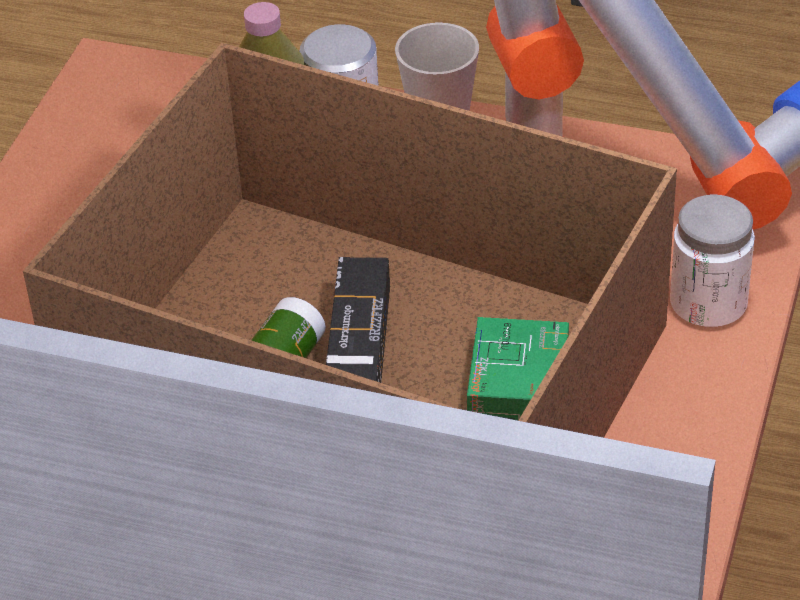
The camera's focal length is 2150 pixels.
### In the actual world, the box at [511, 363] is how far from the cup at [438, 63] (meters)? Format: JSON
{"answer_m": 0.37}

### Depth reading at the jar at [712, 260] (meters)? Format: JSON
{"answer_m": 1.70}

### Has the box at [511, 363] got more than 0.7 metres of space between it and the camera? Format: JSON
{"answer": true}

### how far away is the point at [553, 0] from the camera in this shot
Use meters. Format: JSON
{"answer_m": 1.74}

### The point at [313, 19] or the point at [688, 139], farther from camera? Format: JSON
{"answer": "point at [313, 19]"}

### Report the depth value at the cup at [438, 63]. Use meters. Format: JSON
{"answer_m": 1.96}

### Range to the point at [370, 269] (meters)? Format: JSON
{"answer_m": 1.77}

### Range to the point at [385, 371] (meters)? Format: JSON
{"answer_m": 1.73}

